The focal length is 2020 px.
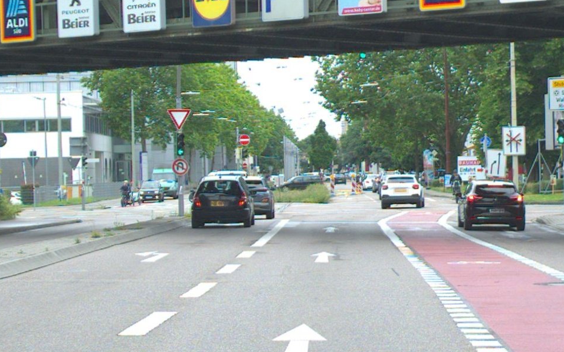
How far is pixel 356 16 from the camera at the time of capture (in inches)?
1881

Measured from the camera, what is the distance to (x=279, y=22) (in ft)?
161

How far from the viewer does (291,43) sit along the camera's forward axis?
56357mm

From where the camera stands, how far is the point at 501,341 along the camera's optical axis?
1783 centimetres

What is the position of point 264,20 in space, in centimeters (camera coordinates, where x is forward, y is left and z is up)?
(4932, 44, 377)

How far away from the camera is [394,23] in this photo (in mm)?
50257

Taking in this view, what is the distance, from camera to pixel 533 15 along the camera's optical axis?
49.9 m

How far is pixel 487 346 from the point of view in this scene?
17.1 meters

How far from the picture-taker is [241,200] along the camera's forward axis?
195 ft

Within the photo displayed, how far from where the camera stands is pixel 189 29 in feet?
167

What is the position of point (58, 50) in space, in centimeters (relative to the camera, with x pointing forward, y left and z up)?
(5752, 633, 353)

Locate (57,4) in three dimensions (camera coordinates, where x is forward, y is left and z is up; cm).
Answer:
(5343, 590, 448)
